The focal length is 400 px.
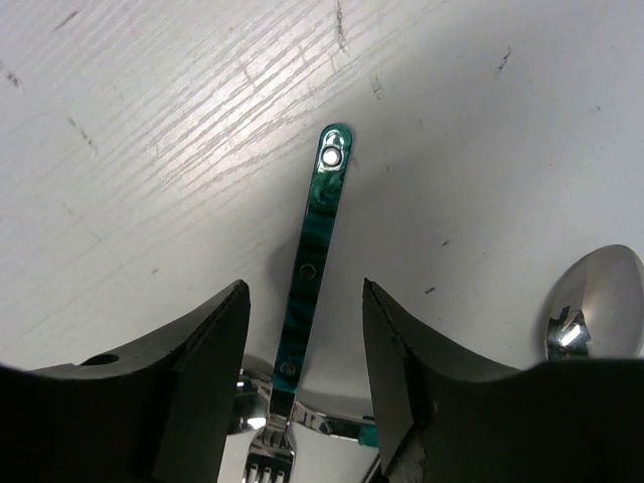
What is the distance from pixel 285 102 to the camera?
146mm

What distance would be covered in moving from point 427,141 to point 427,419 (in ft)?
0.372

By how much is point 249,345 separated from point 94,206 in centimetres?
8.9

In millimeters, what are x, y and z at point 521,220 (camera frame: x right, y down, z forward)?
(81, -11, 159)

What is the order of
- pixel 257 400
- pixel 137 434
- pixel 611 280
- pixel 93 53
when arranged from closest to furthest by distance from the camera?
1. pixel 137 434
2. pixel 93 53
3. pixel 611 280
4. pixel 257 400

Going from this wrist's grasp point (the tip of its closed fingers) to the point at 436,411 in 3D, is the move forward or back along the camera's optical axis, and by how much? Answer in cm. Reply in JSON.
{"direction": "back", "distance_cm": 9.5}

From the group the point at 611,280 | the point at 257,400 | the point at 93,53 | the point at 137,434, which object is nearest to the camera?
the point at 137,434

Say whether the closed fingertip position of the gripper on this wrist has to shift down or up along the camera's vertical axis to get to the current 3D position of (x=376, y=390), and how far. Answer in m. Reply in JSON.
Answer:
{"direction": "down", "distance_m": 0.023}

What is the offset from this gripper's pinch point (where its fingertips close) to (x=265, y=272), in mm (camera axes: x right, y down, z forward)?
(-18, -6, 19)

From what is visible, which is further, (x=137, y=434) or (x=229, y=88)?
(x=229, y=88)

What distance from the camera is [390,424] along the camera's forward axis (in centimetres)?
8.7

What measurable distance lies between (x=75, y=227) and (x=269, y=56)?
0.349 ft

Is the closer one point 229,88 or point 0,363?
point 229,88

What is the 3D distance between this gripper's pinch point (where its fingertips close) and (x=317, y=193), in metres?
0.037

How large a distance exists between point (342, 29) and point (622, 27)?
97 mm

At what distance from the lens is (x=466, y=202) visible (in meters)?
0.157

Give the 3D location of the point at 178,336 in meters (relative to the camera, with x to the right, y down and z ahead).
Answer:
(-0.033, 0.021, 0.091)

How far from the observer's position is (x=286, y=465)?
20.1 centimetres

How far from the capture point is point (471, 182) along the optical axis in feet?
0.507

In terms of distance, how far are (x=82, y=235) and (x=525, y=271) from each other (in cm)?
18.8

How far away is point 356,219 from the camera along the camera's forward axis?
0.526 ft

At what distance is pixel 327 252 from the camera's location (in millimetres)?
157

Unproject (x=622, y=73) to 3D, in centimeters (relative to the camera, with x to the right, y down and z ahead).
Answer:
(10.8, -6.3, 14.0)

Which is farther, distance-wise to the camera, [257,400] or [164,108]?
[257,400]

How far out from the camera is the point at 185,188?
0.158 metres

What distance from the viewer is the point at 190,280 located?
17.1 centimetres

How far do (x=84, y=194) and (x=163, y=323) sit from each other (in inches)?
2.53
